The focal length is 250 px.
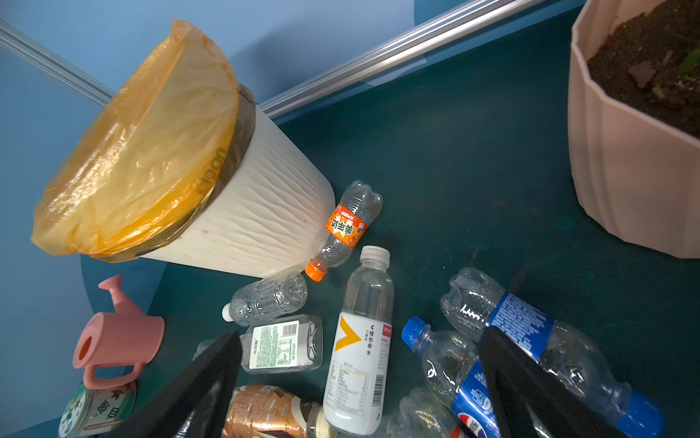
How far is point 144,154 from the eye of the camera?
0.679ft

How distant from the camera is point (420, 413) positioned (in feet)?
0.78

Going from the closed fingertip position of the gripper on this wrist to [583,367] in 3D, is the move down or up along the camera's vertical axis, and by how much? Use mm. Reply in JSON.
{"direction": "down", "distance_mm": 74}

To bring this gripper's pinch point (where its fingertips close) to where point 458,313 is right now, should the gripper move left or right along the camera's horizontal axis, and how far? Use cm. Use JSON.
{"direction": "right", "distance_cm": 10.8}

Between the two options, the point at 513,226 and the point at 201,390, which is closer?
the point at 201,390

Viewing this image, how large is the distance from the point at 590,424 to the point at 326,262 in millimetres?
333

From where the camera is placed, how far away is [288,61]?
520mm

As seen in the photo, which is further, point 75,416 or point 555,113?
point 75,416

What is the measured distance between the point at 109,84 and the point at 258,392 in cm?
78.5

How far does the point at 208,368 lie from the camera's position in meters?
0.08

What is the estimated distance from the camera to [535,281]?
26.7 cm

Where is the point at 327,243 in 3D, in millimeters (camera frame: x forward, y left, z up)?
(367, 35, -60)

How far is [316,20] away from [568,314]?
1.751 feet

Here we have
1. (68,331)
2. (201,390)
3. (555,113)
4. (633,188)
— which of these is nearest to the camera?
(201,390)

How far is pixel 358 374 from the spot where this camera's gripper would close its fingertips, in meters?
0.21

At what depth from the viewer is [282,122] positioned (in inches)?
26.59

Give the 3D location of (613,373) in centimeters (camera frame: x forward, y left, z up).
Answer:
(21.5, -22.8, -14.3)

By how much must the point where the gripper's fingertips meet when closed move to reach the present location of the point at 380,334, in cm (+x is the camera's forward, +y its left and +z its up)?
(18.8, -3.4, -9.4)

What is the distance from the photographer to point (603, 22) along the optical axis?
19.4 cm

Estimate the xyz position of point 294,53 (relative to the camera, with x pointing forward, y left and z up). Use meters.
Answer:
(0.504, 0.118, 0.280)

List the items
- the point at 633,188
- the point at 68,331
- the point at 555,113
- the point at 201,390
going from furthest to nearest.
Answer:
the point at 68,331, the point at 555,113, the point at 633,188, the point at 201,390

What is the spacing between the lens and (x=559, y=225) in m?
0.28

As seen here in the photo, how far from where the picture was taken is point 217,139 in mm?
253

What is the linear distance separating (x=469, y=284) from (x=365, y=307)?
0.12 m

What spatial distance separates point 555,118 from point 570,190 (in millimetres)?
99

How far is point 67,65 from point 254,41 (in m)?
0.48
